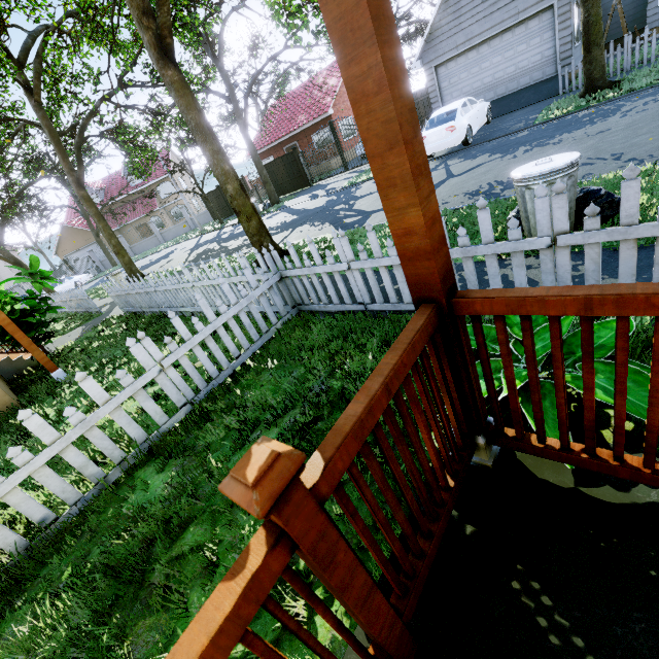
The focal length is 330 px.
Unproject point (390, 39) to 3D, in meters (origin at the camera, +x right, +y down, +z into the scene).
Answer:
(0.16, -0.78, 0.88)

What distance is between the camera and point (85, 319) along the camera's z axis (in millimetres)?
12672

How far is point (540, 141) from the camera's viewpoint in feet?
29.1

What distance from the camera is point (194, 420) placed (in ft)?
12.0

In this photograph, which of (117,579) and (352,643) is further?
(117,579)

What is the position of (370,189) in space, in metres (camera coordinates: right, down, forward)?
(1.61, -5.54, 13.08)

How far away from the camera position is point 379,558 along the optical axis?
3.36 feet

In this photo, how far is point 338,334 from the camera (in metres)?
4.13

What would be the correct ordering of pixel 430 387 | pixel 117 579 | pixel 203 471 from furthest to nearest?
pixel 203 471 > pixel 117 579 > pixel 430 387

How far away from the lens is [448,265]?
121 centimetres

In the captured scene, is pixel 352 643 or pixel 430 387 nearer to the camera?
pixel 352 643

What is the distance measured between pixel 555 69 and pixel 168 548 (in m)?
20.5

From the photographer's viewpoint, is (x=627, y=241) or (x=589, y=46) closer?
(x=627, y=241)

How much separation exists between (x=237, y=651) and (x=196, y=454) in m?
1.71

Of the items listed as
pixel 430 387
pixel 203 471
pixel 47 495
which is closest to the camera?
pixel 430 387

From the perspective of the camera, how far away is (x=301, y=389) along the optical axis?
131 inches

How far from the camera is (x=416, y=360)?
1.15m

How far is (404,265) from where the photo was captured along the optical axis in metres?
1.20

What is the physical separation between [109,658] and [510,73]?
2119 cm

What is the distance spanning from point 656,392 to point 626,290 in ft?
1.23

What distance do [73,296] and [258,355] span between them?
45.7ft

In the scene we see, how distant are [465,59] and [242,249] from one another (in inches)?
553

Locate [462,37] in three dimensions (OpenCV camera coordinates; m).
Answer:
(6.13, -13.41, 15.14)
